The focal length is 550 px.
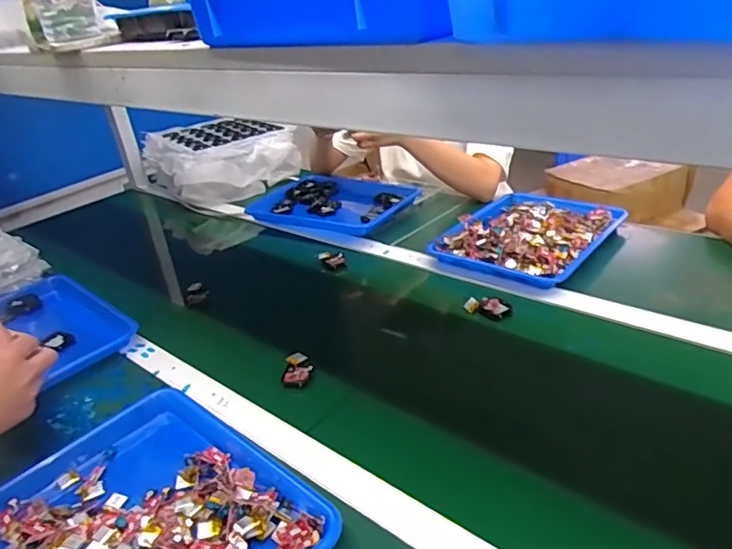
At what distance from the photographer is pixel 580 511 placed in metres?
0.542

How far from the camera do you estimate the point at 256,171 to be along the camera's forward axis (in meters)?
1.330

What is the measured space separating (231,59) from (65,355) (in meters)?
0.543

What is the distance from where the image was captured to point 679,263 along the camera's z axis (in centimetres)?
91.0

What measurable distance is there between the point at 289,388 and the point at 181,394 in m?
0.133

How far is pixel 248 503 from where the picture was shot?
52.1 centimetres

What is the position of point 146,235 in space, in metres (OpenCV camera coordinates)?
(-0.588, -0.106, 1.479)

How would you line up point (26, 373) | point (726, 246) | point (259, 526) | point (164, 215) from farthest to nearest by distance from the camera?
point (164, 215)
point (726, 246)
point (26, 373)
point (259, 526)

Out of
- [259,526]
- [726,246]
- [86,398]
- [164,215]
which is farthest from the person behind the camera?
[164,215]

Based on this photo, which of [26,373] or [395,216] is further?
[395,216]

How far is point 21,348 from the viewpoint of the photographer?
0.596m

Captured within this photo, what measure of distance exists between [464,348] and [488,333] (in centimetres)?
7.1

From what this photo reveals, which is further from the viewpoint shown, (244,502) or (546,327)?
(546,327)

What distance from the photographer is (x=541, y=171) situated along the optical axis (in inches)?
96.41

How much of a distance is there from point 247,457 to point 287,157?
37.00 inches

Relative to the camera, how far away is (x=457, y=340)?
52.54 inches

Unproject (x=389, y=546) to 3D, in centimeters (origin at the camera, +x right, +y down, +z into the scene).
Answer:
(2.1, 24.1, 48.8)

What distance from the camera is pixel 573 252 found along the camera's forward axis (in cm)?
87.1

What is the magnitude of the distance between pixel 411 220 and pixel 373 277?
0.186 m

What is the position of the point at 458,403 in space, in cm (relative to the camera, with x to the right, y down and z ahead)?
(22.8, 31.7, 135.0)

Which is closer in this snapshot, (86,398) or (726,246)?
(86,398)

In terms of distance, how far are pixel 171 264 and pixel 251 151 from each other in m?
0.476

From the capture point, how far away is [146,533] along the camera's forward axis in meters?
0.498
